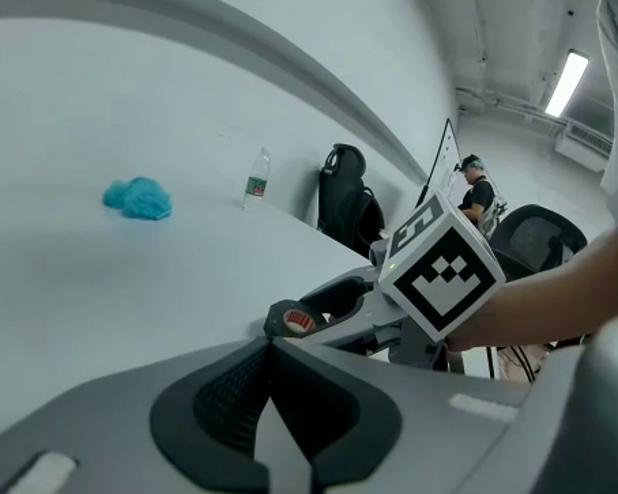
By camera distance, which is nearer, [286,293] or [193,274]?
[193,274]

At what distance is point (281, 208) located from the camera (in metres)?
1.233

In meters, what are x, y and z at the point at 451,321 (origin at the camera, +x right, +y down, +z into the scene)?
(0.097, 0.050, 0.127)

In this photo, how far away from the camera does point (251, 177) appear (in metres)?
0.644

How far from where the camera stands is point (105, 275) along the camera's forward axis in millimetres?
186

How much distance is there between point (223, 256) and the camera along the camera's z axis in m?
0.355

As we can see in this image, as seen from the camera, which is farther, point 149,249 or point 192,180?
point 192,180

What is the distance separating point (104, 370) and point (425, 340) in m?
0.270

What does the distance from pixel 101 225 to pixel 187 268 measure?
0.730 ft

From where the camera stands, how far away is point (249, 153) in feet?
2.999

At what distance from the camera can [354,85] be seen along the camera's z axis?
103.6 centimetres

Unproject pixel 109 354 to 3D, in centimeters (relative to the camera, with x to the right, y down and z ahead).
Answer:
(-17.0, 9.9, 11.7)

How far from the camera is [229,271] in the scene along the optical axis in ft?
1.049

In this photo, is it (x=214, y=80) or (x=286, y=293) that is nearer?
(x=286, y=293)

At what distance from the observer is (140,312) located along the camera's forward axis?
17.3cm

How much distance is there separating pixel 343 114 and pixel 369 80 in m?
0.281

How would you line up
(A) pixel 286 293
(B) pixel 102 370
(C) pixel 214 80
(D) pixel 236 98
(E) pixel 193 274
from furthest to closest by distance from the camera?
(D) pixel 236 98
(C) pixel 214 80
(A) pixel 286 293
(E) pixel 193 274
(B) pixel 102 370

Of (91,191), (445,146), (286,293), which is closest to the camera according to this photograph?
(286,293)

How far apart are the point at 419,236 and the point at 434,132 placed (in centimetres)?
303.5

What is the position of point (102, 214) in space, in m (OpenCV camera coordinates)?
(-0.440, -0.072, 0.305)

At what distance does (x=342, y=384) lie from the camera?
0.062 m

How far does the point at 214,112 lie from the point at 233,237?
2.102 ft

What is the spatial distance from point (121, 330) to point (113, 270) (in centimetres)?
11.3
